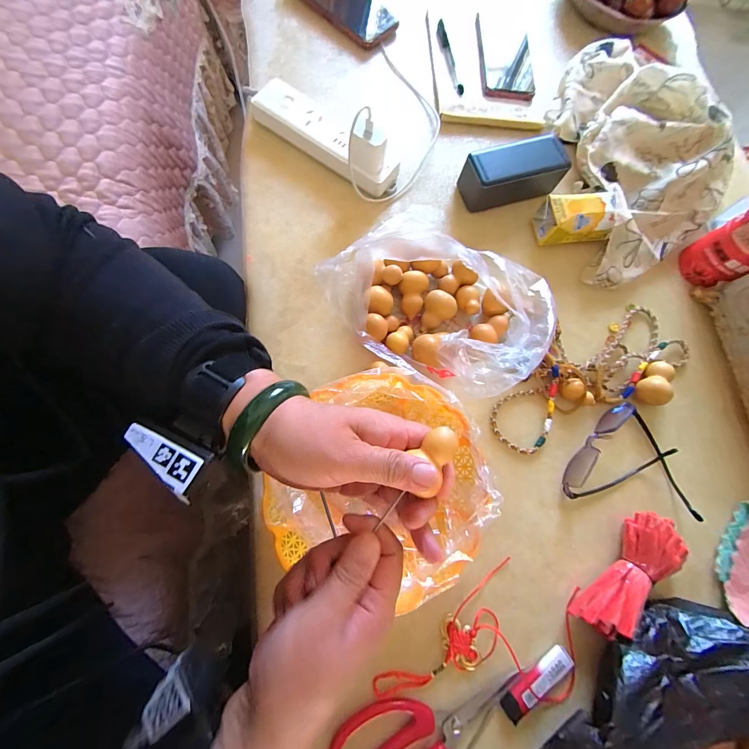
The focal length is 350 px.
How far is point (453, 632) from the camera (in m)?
0.329
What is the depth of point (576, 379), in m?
0.402
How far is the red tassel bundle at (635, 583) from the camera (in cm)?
35.6
